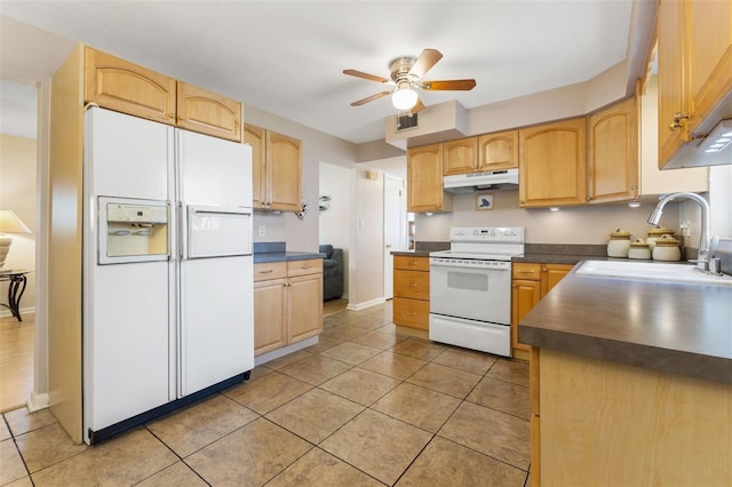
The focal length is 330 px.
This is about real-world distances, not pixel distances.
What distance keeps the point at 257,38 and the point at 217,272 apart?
161cm

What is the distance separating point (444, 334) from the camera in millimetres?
3301

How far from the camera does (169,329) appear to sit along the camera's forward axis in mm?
1997

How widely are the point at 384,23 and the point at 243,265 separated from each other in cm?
189

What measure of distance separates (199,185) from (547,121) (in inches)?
119

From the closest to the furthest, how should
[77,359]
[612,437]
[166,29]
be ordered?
[612,437]
[77,359]
[166,29]

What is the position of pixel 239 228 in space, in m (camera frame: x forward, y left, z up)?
(2.39, 0.92, 0.11)

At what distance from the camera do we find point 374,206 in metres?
5.25

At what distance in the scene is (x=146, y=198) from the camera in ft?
6.22

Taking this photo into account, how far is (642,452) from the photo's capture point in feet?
2.18

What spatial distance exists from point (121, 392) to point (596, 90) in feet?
13.0

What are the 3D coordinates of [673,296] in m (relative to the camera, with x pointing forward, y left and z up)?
(1.08, -1.01, -0.17)

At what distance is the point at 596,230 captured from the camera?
3.14 m

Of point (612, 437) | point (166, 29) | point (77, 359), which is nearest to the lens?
point (612, 437)

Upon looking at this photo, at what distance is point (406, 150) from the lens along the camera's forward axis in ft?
13.0

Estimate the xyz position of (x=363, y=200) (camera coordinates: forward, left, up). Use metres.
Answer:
(4.99, 0.04, 0.65)

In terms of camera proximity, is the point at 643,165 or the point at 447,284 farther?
the point at 447,284

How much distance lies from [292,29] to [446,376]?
2.73 meters

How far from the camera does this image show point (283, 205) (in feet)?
10.9

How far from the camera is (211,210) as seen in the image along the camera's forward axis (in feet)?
7.18

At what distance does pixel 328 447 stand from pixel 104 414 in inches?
47.1

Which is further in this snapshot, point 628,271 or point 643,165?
point 643,165

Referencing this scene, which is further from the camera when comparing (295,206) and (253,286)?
(295,206)
